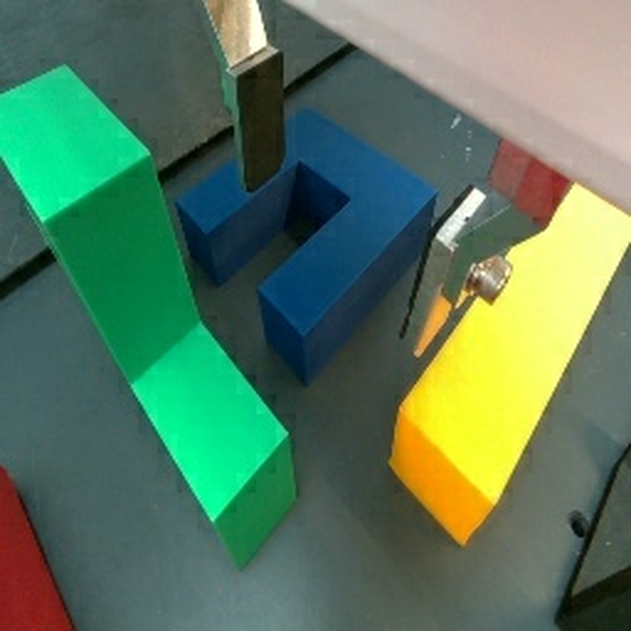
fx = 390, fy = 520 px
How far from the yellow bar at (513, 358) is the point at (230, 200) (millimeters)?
Approximately 145mm.

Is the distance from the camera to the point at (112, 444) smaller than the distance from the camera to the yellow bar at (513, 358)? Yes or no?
No.

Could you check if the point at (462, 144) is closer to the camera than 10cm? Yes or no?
No.

